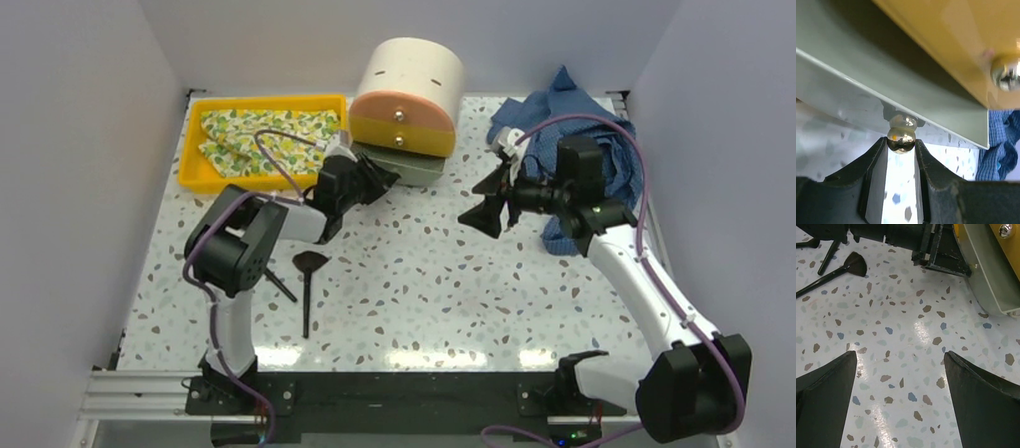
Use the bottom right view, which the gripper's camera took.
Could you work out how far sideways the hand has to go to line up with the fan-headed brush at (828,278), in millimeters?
169 millimeters to the left.
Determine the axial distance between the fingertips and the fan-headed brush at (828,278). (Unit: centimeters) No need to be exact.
30 centimeters.
